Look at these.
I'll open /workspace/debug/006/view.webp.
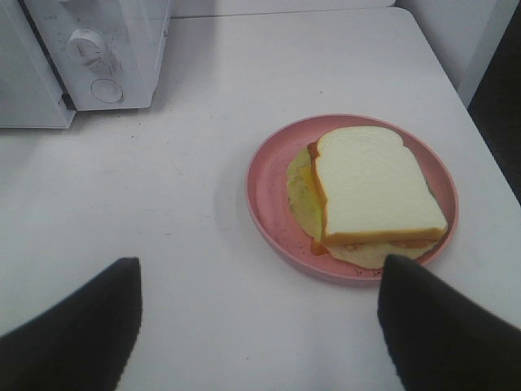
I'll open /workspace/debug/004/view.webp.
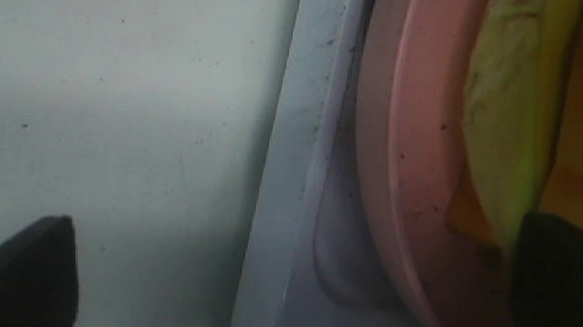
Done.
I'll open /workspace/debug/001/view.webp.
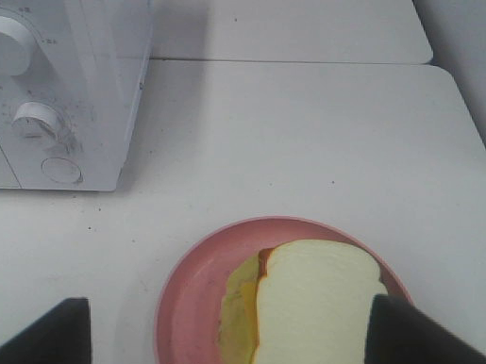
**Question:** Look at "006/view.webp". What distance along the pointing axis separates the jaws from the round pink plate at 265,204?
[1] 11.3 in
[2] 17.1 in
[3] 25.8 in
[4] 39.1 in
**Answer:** 1

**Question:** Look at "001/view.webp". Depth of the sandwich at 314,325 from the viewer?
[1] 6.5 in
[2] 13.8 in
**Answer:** 2

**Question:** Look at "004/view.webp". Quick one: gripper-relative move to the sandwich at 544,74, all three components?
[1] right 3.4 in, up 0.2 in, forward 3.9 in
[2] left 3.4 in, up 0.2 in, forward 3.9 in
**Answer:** 1

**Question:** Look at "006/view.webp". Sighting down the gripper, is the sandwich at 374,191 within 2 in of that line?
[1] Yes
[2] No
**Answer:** 2

